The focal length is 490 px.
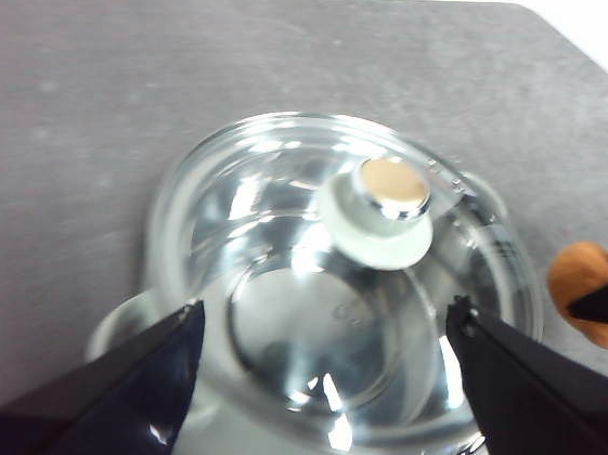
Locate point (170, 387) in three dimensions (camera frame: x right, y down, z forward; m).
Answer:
(-0.029, 0.035, 0.110)

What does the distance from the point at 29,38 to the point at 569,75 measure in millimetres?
846

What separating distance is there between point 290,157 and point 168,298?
0.510 ft

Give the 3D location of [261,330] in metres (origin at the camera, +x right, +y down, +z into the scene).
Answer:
(-0.033, 0.082, 0.394)

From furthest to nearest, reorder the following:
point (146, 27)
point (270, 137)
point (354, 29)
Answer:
1. point (354, 29)
2. point (146, 27)
3. point (270, 137)

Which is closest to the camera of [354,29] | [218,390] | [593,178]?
[218,390]

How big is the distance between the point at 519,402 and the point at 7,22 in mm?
657

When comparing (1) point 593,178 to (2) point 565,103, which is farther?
(2) point 565,103

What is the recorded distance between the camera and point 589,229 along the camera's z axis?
0.599 meters

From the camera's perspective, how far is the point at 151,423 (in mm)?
102

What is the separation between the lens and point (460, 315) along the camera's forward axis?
0.123 m

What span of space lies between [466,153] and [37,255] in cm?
49.4

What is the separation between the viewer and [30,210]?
0.417m

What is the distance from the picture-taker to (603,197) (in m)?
0.649

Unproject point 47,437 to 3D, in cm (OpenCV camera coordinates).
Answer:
(-3.6, 2.9, 7.2)

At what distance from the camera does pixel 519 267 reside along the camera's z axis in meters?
0.335

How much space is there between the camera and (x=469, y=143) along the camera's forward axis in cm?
64.5

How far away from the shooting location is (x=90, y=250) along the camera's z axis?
407 mm

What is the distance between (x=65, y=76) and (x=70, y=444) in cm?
53.8

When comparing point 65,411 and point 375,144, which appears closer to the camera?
point 65,411

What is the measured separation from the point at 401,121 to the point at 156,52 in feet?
1.032

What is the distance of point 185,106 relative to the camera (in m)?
0.545

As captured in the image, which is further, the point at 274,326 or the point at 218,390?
the point at 274,326
